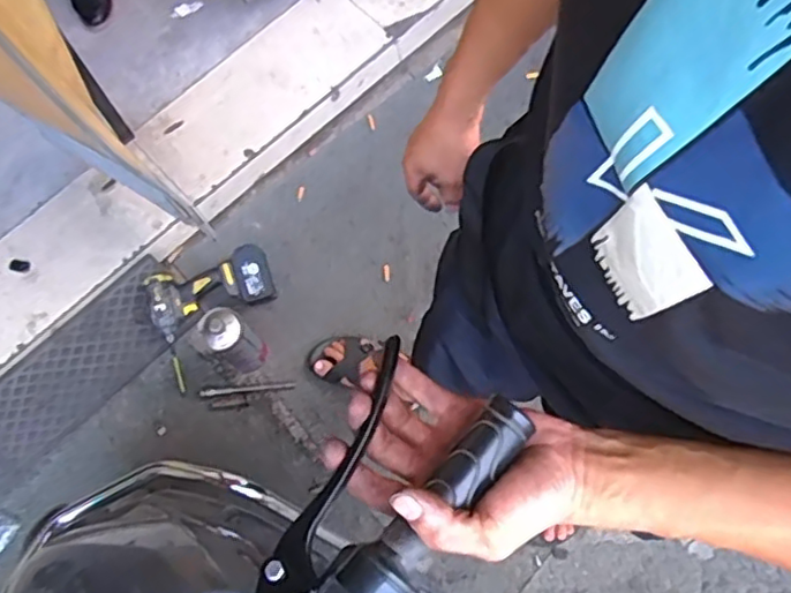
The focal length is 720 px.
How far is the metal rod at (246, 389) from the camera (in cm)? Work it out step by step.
Opposite edges: (197, 394), (295, 384)
Physical span ≈ 20.7 cm
Span in pixels = √((295 − 197)² + (394 − 384)²) = 99 px
Depth = focal length × physical span ÷ span in pixels = 720 × 20.7 ÷ 99 = 150.5 cm
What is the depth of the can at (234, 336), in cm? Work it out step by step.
Opposite edges: (197, 322), (267, 354)
Physical span ≈ 15.4 cm
Span in pixels = √((267 − 197)² + (354 − 322)²) = 77 px
Depth = focal length × physical span ÷ span in pixels = 720 × 15.4 ÷ 77 = 144.0 cm
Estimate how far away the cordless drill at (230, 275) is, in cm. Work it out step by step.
Opposite edges: (148, 312), (271, 274)
Physical span ≈ 27.3 cm
Span in pixels = √((271 − 148)² + (312 − 274)²) = 129 px
Depth = focal length × physical span ÷ span in pixels = 720 × 27.3 ÷ 129 = 152.4 cm
